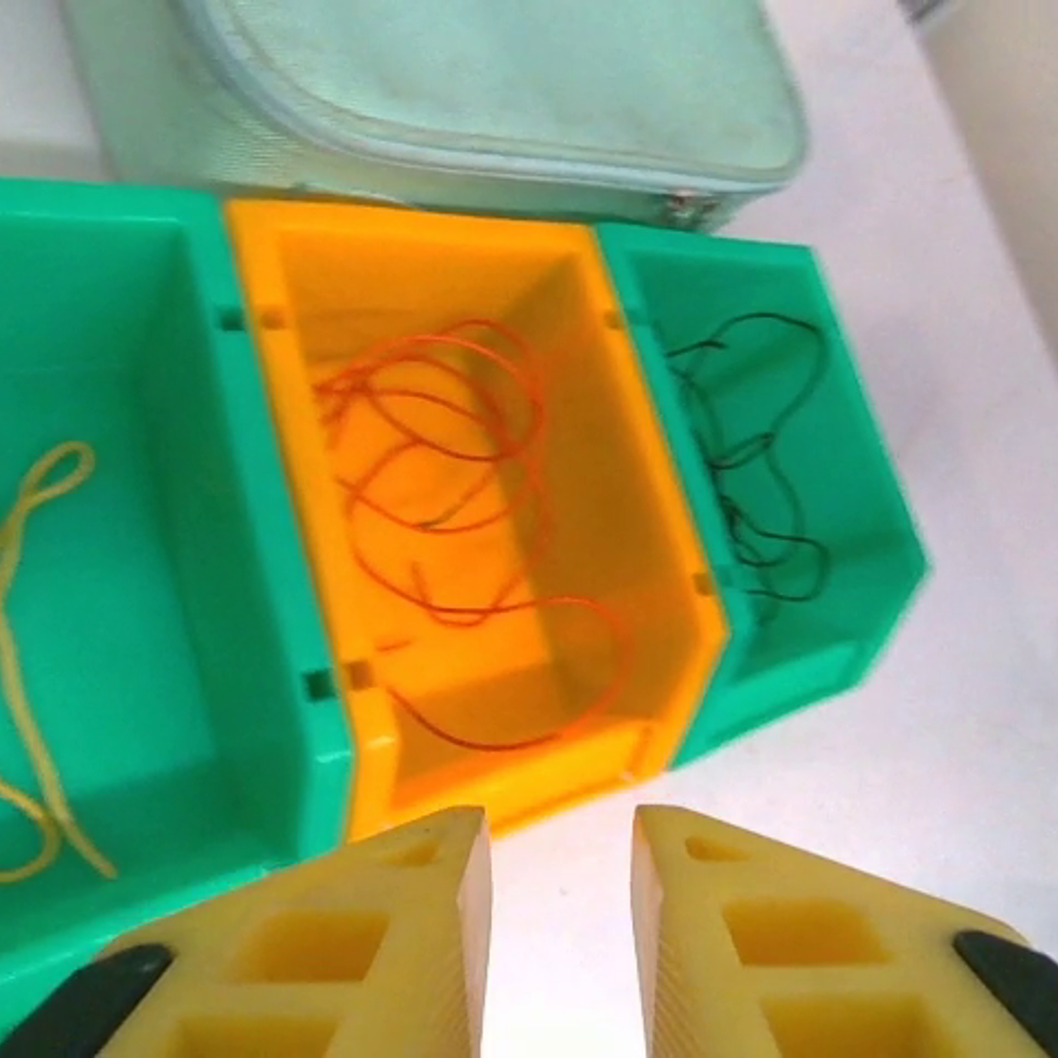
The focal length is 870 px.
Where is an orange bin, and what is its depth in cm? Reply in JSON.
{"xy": [591, 677], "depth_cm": 30.3}
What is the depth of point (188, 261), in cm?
20.6
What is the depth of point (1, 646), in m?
0.22
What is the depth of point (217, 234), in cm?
20.9
